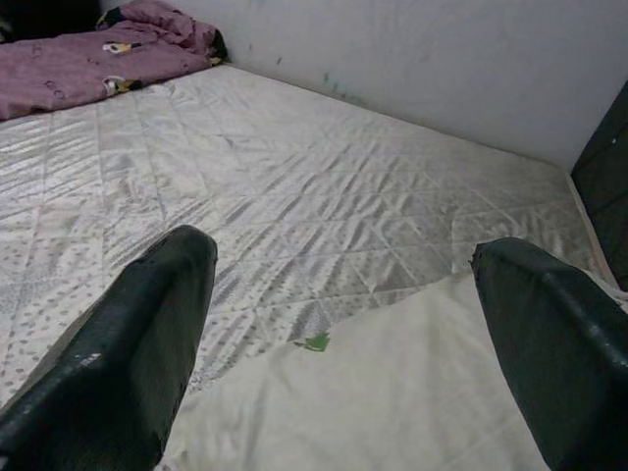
Prompt: Which is closest to the camera between the pillow at (392, 393) and the point at (99, 198)? Reply in plain English.
Response: Looking at the pillow at (392, 393) and the point at (99, 198), what sits nearer the lens is the pillow at (392, 393).

Prompt: Is the point at (131, 105) less than 2000mm away from where the picture was taken?
Response: yes

Prompt: whether the point at (292, 193) is farther from the viewer than the point at (396, 134)
Response: no

Prompt: What's the as-the-crow-flies distance from the pillow at (392, 393) to the point at (292, 193)? Reply in plain English.
Response: A string stretched from the pillow at (392, 393) to the point at (292, 193) would measure 560mm.

Prompt: From the point at (99, 198), how far is the point at (131, 105)? Reply in plain English.
Response: The distance from the point at (99, 198) to the point at (131, 105) is 445mm.

Prompt: From where the camera stands, is the point at (277, 456) or the point at (439, 275) closer? Reply in plain English.
Response: Of the point at (277, 456) and the point at (439, 275), the one in front from the camera's view is the point at (277, 456).

